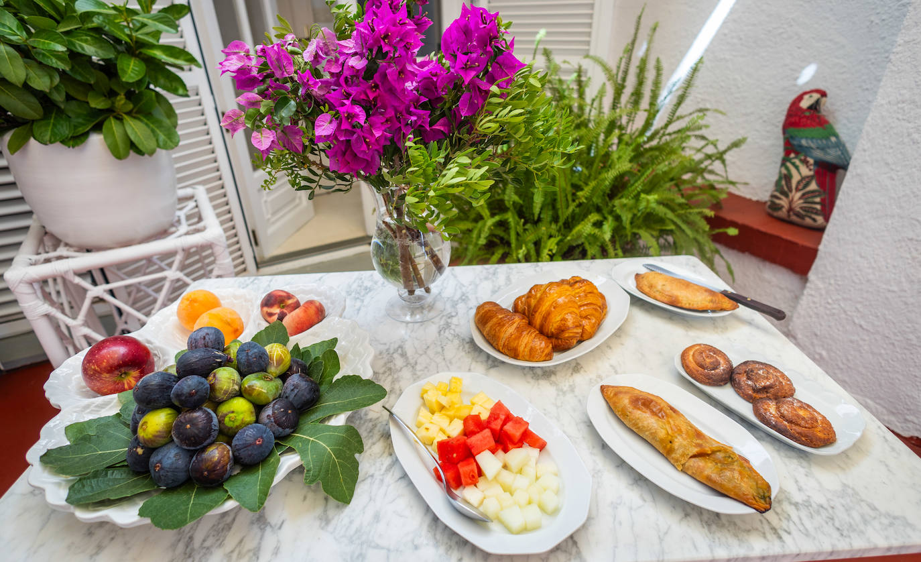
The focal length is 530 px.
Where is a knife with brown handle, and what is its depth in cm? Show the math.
Location: (724, 291)
Endpoints: (643, 263), (785, 317)
Size in pixels = √((785 - 643)² + (317 - 263)²) = 152 px
Actual size ≈ 23.0 cm
Distance = focal length × actual size / size in pixels = 530 × 23.0 / 152 = 80.2 cm
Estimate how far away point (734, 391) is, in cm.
68.0
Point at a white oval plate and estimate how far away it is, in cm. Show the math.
Location: (495, 529)
Endpoints: (395, 404), (581, 525)
Size in pixels = √((581 - 395)² + (525 - 404)²) = 222 px
Actual size ≈ 23.4 cm
Distance = focal length × actual size / size in pixels = 530 × 23.4 / 222 = 55.9 cm
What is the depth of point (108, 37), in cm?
87.9
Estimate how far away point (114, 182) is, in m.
0.947
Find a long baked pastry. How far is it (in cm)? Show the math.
Location: (688, 446)
Endpoints: (601, 385), (769, 503)
Size in pixels = √((769 - 601)² + (503 - 385)²) = 205 px
Actual size ≈ 22.5 cm
Distance = focal length × actual size / size in pixels = 530 × 22.5 / 205 = 58.2 cm
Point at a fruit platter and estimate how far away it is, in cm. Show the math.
Location: (206, 414)
Endpoints: (32, 466), (369, 367)
Size in pixels = √((369 - 32)² + (466 - 367)²) = 351 px
Actual size ≈ 36.2 cm
Distance = focal length × actual size / size in pixels = 530 × 36.2 / 351 = 54.7 cm
